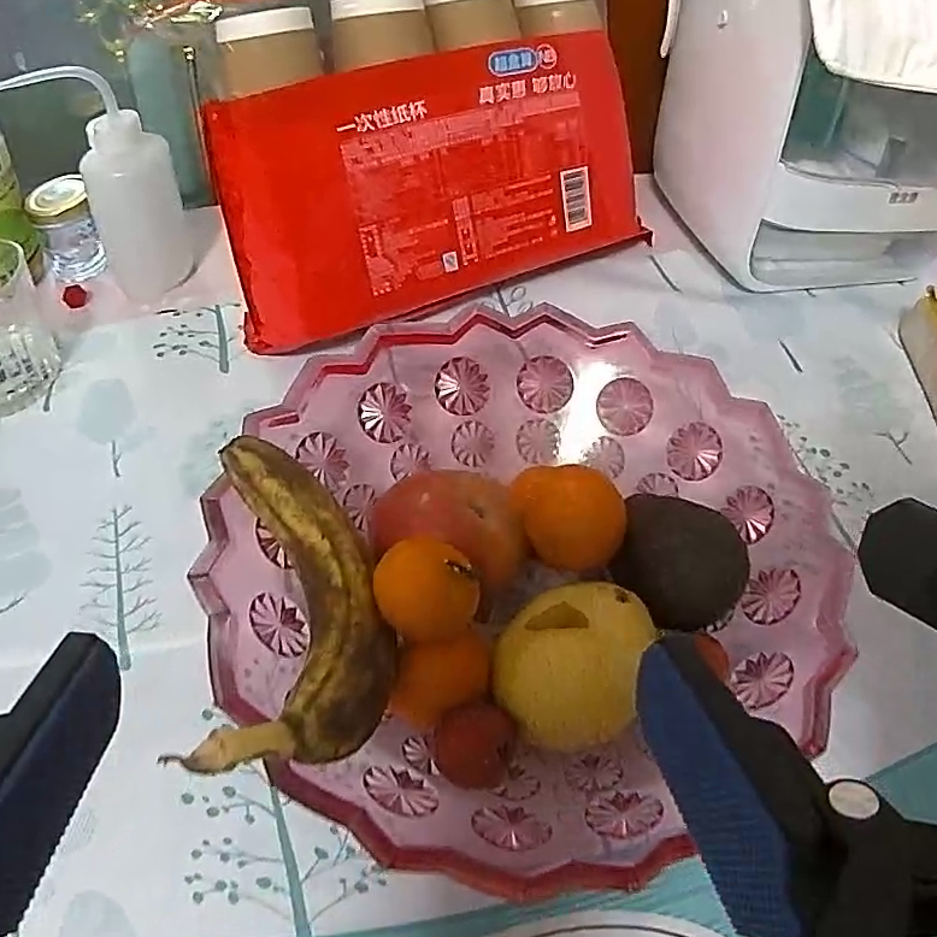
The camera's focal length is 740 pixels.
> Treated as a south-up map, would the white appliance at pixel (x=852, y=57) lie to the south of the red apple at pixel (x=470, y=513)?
Yes
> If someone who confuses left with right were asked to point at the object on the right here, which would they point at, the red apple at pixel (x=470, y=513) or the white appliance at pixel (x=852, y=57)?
The red apple
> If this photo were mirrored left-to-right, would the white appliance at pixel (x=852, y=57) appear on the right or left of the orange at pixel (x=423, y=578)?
Left
